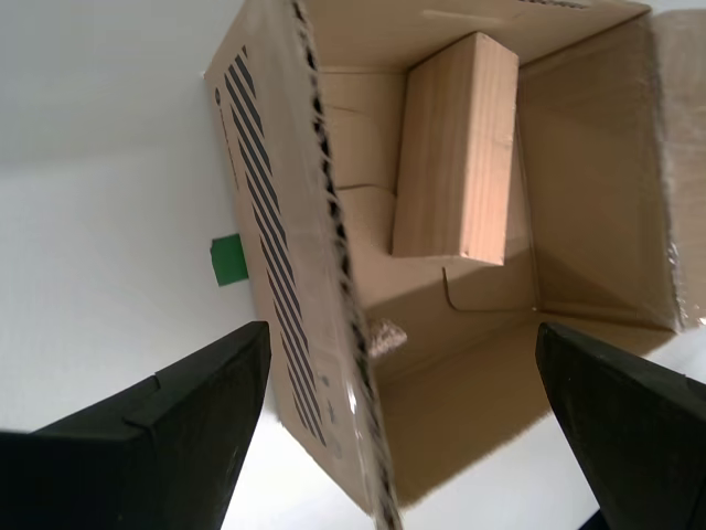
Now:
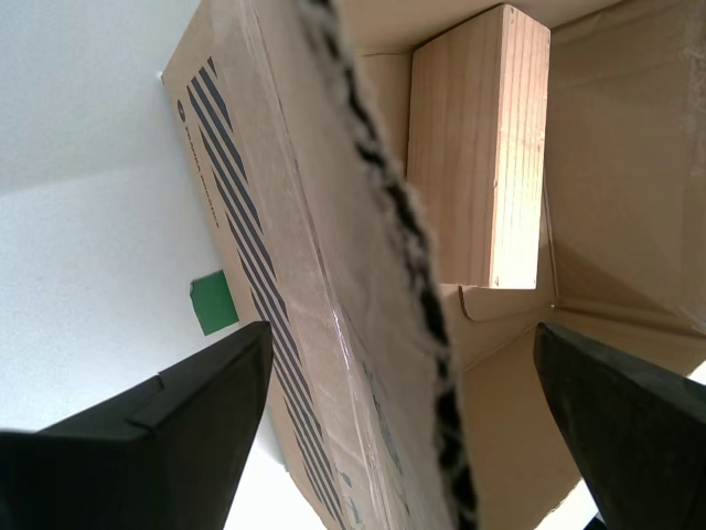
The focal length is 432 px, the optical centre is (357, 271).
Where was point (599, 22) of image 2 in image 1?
[566, 57]
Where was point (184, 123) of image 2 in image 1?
[219, 105]
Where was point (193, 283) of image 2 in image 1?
[213, 241]
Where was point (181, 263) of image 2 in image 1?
[205, 222]
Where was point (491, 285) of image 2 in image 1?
[461, 254]
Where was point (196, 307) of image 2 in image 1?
[214, 262]
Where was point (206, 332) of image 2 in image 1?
[221, 284]
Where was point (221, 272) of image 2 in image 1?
[237, 235]
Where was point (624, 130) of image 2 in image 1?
[590, 146]
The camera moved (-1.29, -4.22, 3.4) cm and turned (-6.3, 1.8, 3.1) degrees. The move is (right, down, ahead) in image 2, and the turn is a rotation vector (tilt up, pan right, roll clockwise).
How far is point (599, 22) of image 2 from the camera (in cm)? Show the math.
In image 1: (566, 57)
Lens distortion: small
With the camera's turn undone = (566, 57) rotated by (6.3, -1.8, -3.1) degrees = (549, -14)
Parallax in x = 549 - 599 = -50 px
Pixels from centre = 549 - 357 = 192 px
Depth = (focal length * move right - pixels from centre * move ahead) / parallax = (432 * (-1.29) - 192 * 3.4) / (-50) = (-557.28 - 652.8) / (-50) = -1210.08 / (-50) = 24.2 cm
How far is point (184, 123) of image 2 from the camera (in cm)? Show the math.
In image 1: (219, 105)
Lens distortion: small
With the camera's turn undone = (219, 105) rotated by (6.3, -1.8, -3.1) degrees = (186, 54)
Parallax in y = 54 - 123 = -69 px
Pixels from centre = 54 - 271 = -217 px
Depth = (focal length * move down - pixels from centre * move ahead) / parallax = (432 * (-4.22) - (-217) * 3.4) / (-69) = (-1823.04 - (-737.8)) / (-69) = -1085.24 / (-69) = 15.7 cm
